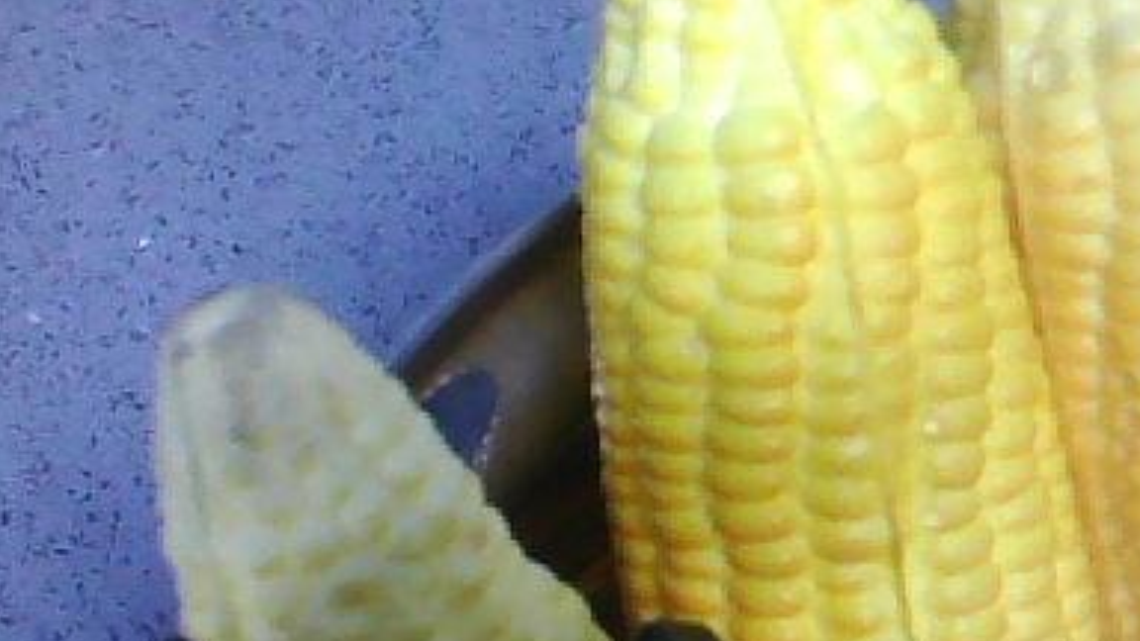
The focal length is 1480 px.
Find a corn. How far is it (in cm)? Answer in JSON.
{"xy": [835, 476], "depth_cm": 13.6}
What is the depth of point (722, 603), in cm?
14.0
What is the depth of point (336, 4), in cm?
34.7
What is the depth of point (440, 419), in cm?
17.0
